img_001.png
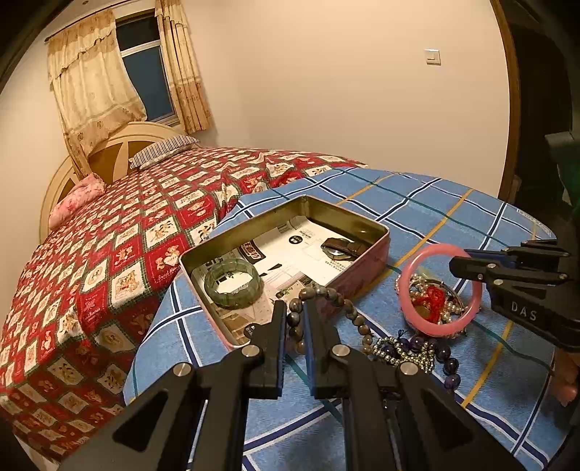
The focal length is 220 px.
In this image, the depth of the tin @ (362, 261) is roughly twenty centimetres.
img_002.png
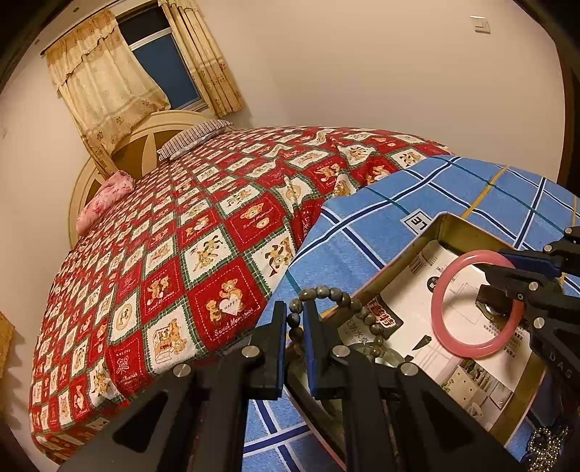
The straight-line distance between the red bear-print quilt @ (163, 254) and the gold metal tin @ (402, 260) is thirty-eight centimetres.
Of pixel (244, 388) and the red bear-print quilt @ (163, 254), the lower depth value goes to pixel (244, 388).
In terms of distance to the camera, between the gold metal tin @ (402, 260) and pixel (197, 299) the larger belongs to pixel (197, 299).
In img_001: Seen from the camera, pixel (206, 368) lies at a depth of seven centimetres.
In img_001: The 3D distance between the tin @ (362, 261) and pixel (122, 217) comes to seventy-six centimetres.
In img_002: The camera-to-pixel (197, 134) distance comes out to one hundred forty-five centimetres.
